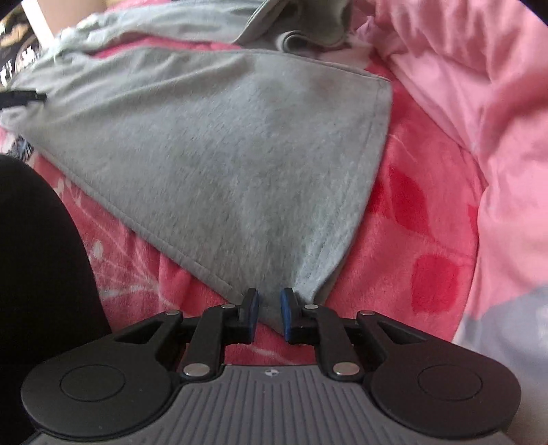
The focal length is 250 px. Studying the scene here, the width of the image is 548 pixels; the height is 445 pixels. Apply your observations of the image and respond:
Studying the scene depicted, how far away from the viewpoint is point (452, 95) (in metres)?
0.171

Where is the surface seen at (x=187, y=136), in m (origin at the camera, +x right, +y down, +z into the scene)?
(-0.069, -0.080, 0.186)

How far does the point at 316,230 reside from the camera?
0.168 metres

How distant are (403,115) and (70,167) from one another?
335 millimetres

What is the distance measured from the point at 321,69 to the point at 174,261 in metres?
0.220

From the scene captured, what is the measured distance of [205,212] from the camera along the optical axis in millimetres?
167

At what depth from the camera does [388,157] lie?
19.2cm

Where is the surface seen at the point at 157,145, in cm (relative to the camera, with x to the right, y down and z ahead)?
(-9.5, -7.4, 18.4)

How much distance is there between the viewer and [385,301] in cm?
15.9

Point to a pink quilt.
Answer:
[462, 86]

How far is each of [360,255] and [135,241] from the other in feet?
0.508

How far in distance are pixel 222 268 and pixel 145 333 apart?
8.4cm

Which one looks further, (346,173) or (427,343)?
(346,173)

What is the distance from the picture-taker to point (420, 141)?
0.684 feet

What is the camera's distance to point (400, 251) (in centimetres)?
17.0

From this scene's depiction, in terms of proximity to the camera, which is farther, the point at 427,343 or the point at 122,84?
the point at 122,84

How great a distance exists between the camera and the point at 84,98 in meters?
0.230

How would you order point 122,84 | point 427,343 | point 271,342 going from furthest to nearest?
1. point 122,84
2. point 271,342
3. point 427,343
